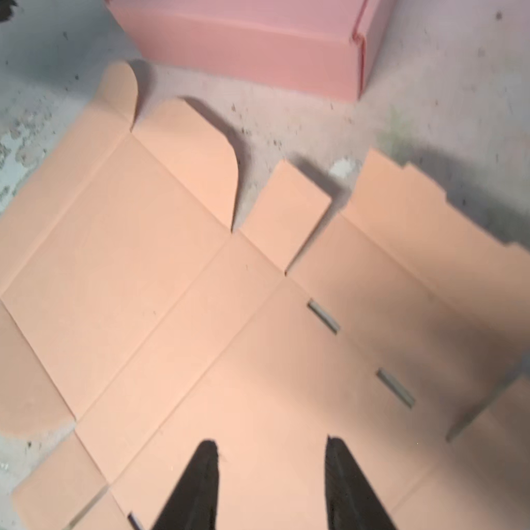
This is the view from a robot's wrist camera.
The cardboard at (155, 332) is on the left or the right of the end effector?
left
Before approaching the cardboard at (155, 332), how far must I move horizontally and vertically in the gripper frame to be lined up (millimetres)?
left: 62 millimetres; down: 41 millimetres
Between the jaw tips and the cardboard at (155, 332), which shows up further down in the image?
the jaw tips
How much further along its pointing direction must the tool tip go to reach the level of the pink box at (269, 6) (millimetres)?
145 millimetres
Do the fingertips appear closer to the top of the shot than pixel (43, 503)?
yes
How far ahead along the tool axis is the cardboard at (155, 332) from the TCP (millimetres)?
103 millimetres
